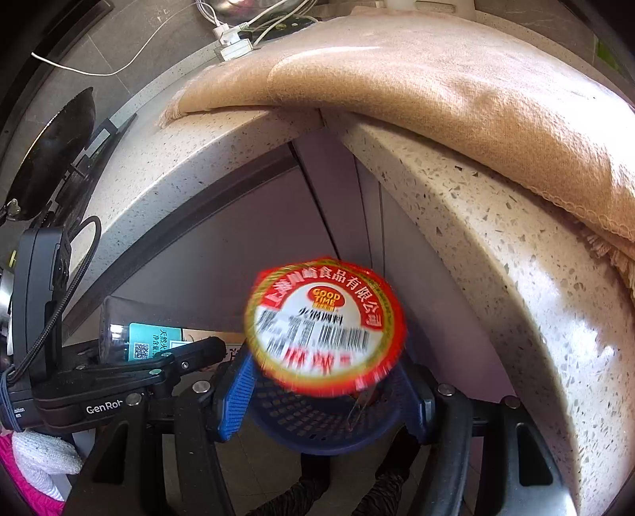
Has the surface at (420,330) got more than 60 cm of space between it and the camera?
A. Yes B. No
B. No

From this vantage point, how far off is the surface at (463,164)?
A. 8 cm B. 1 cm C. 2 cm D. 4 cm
A. 8 cm

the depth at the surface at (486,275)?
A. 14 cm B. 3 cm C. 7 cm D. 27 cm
C. 7 cm

